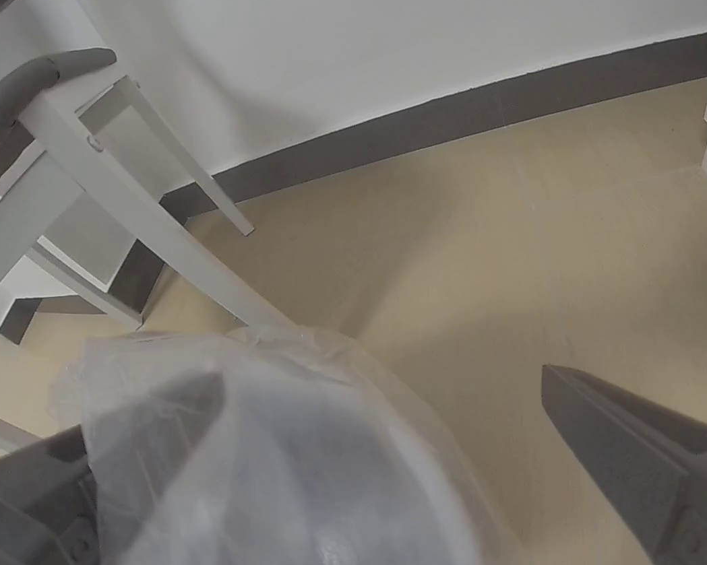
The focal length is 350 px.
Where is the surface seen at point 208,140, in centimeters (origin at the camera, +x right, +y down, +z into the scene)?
(-30.9, -28.4, 66.0)

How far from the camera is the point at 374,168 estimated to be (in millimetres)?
645

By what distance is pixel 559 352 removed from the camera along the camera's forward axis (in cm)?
34.4

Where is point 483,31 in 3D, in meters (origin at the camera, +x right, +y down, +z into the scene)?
(0.195, -0.369, 0.410)

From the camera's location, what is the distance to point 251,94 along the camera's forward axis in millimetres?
559

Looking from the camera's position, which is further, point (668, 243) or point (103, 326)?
point (103, 326)

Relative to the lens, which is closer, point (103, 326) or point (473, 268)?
point (473, 268)

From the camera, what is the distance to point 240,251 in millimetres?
688

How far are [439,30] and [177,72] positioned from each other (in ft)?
1.56

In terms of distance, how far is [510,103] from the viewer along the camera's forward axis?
501 mm

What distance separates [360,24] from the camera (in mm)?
430

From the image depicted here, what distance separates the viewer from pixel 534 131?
507 millimetres

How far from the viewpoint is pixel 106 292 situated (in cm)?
65.6

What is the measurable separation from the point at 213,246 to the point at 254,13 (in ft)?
1.59

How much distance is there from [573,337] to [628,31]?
0.48 metres

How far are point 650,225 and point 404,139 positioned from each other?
0.43 metres

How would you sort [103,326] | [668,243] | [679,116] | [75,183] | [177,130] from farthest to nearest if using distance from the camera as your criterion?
[103,326], [177,130], [679,116], [668,243], [75,183]

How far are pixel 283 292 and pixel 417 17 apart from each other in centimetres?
48.1

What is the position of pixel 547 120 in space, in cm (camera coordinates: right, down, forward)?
(33.9, -27.0, 50.4)

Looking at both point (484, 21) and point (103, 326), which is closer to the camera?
point (484, 21)

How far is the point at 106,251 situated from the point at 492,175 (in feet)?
2.55

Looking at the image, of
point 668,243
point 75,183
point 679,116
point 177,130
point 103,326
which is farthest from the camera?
point 103,326

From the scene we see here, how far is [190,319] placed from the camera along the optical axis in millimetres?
648
